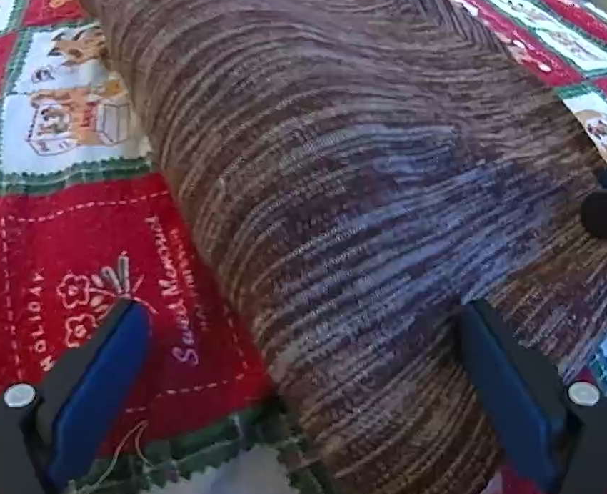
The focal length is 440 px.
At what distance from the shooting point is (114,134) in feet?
0.54

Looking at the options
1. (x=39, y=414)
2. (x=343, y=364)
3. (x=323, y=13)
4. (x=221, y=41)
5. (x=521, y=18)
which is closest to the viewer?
(x=39, y=414)

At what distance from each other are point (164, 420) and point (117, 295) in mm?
41

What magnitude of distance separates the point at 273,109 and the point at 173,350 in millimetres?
71

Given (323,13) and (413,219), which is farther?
(323,13)

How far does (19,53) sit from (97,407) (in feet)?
0.70

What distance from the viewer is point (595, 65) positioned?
27.4 cm

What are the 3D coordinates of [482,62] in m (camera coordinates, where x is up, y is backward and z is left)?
(0.086, -0.184, -0.087)

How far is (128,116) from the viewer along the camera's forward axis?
17.1cm

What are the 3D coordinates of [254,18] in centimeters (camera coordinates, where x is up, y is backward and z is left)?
(7.3, -12.6, 1.6)

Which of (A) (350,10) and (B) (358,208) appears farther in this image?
(A) (350,10)

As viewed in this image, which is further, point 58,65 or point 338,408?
point 58,65

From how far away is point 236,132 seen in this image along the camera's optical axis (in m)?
0.11

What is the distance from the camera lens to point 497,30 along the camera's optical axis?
0.28m

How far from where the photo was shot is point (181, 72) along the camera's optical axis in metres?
0.12

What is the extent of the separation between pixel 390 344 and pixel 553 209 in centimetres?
9.5

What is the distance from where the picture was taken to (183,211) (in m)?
0.12

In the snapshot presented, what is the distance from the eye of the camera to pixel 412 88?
0.471ft

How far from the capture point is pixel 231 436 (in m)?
0.10

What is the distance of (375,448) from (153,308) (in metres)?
0.07

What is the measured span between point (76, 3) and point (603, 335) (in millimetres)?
340

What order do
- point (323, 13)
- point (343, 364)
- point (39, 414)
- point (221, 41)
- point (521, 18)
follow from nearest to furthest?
point (39, 414) → point (343, 364) → point (221, 41) → point (323, 13) → point (521, 18)

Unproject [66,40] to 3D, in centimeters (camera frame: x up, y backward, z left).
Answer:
(11.3, -20.2, 13.6)
